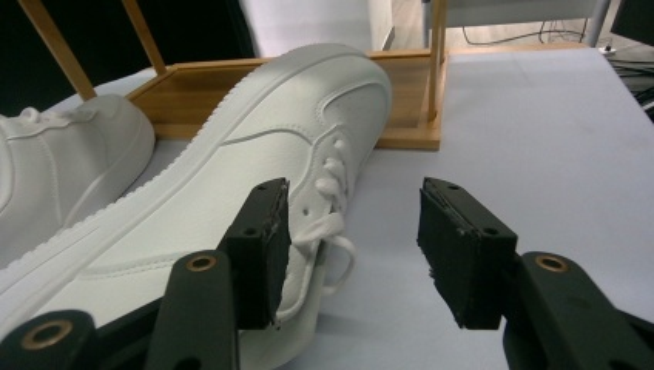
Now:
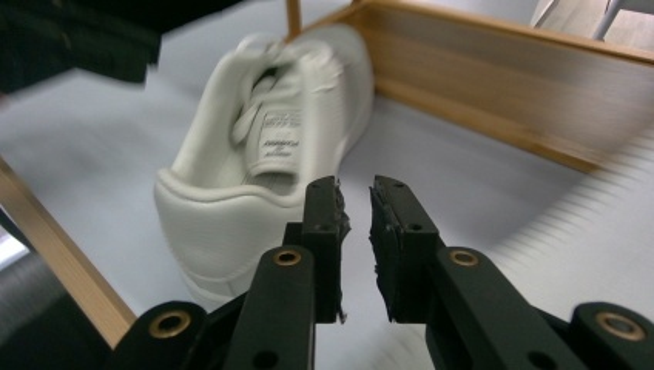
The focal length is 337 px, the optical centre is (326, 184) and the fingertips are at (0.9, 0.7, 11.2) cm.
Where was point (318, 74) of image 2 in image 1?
[7, 129]
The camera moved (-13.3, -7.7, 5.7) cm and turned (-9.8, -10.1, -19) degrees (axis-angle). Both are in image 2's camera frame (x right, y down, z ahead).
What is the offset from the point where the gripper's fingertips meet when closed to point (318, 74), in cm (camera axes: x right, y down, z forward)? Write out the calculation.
Same point in image 1: (7, 129)
Lens distortion: small
Without the rotation = (7, 129) rotated by (9.8, 10.1, 19) degrees = (128, -7)
Shift in x = 128 - 318 = -190 px
Pixels from centre = 128 - 326 = -198 px
Depth = (focal length · move right - pixels from centre · move ahead) / shift = (337 · (-13.3) - (-198) · 5.7) / (-190) = (-4482.1 - (-1128.6)) / (-190) = -3353.5 / (-190) = 17.6 cm
Right of the camera = (x - centre x) · depth / focal length = (318 - 326) · 17.6 / 337 = -0.4 cm
Down from the camera = (y - centre y) · depth / focal length = (74 - 184) · 17.6 / 337 = -5.7 cm
From the fingertips = (right, down, depth) - fingertips = (-0.4, -5.7, 17.6) - (0.9, 0.7, 11.2) = (-1.3, -6.4, 6.4) cm
Would closing now pinch that exact spot? no
